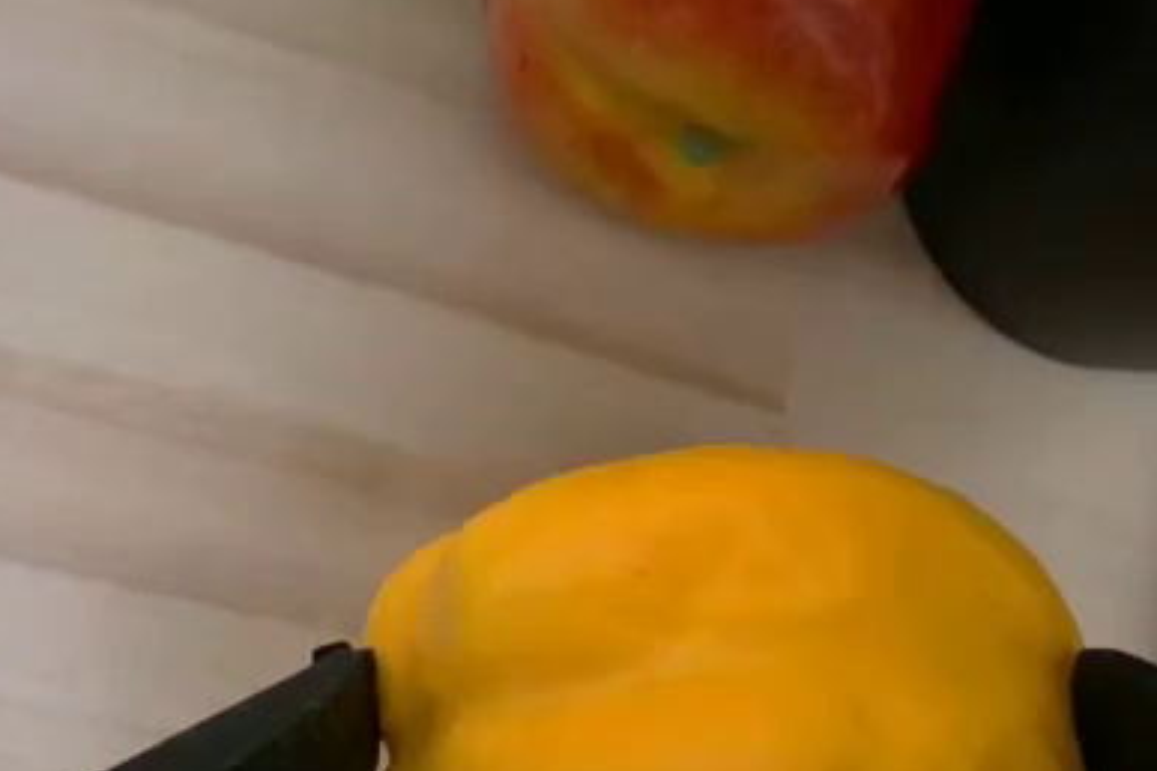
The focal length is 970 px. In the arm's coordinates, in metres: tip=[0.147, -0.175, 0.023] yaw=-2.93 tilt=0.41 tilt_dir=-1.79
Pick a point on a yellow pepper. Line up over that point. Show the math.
Yellow pepper: at (727, 754)
Where the gripper would land: (742, 683)
Error right in the picture ≈ -0.007 m
Error up in the picture ≈ -0.003 m
Picture right, in the arm's axes = (cos(yaw), sin(yaw)) = (cos(-2.93), sin(-2.93)) = (-0.978, -0.210)
Picture up, in the arm's axes = (-sin(yaw), cos(yaw)) = (0.210, -0.978)
Move = error right × picture right + error up × picture up = -0.007 × (-0.978, -0.210) + (-0.003) × (0.210, -0.978) = (0.006, 0.004) m
New position = tip + move = (0.147, -0.175) + (0.006, 0.004) = (0.153, -0.171) m
Length of the move = √(0.006² + 0.004²) = 0.007 m
Lined up already (within 0.02 m)? 0.007 < 0.02, so yes
